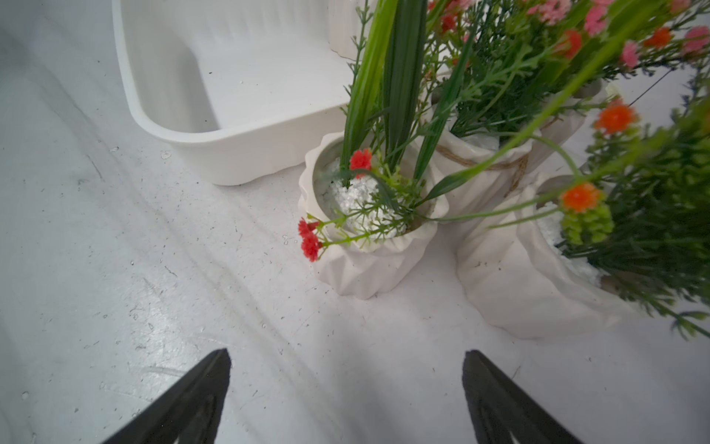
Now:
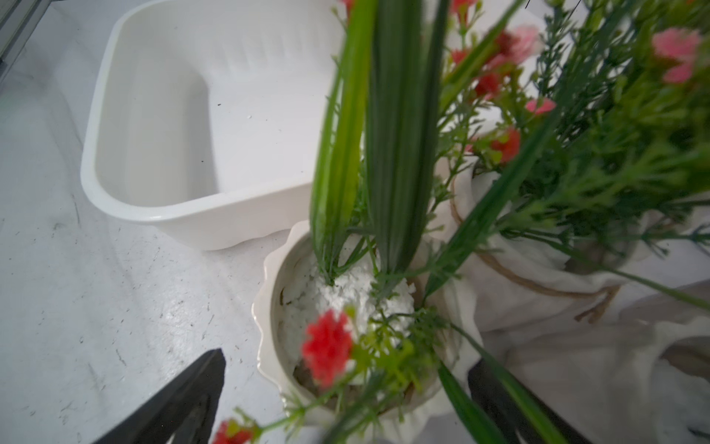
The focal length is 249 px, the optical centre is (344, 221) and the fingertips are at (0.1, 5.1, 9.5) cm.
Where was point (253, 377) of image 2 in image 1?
[283, 270]
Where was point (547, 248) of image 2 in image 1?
[480, 137]
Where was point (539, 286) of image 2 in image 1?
[477, 163]
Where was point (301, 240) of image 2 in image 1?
[330, 144]
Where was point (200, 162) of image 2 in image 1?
[204, 121]
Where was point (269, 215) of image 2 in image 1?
[278, 149]
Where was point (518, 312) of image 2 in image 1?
[466, 192]
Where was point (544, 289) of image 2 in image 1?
[480, 165]
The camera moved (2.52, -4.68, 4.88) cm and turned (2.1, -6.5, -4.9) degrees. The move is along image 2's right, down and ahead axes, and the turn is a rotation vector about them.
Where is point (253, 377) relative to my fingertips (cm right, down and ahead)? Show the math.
Same point in image 1: (283, 270)
Lens distortion: small
Without the rotation = (283, 270) rotated by (-2.1, 6.5, 4.9) degrees = (308, 274)
Disparity in y = 274 - 377 = -103 px
Pixels from centre = 274 - 221 = 53 px
Depth = (focal length * move down - pixels from centre * move ahead) / disparity = (249 * (-4.68) - 53 * 4.88) / (-103) = (-1165.32 - 258.64) / (-103) = -1423.96 / (-103) = 13.8 cm
Right of the camera ≈ -5.1 cm
Down from the camera ≈ 8.0 cm
From the fingertips = (right, down, depth) - fingertips = (-5.1, 8.0, 13.8) - (0.1, 5.1, 9.5) = (-5.2, 2.9, 4.3) cm
Would the fingertips close on that exact spot? no
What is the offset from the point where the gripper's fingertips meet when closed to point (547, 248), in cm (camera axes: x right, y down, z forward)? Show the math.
Same point in image 1: (480, 137)
Lens distortion: small, but non-square pixels can throw off triangulation
Depth ≈ 10.9 cm
Right of the camera = (x - centre x) * depth / focal length = (547 - 344) * 10.9 / 249 = 8.9 cm
Down from the camera = (y - centre y) * depth / focal length = (248 - 221) * 10.9 / 249 = 1.2 cm
From the fingertips = (right, down, depth) - fingertips = (8.9, 1.2, 10.9) - (0.1, 5.1, 9.5) = (8.8, -3.9, 1.4) cm
Would the fingertips close on that exact spot? no
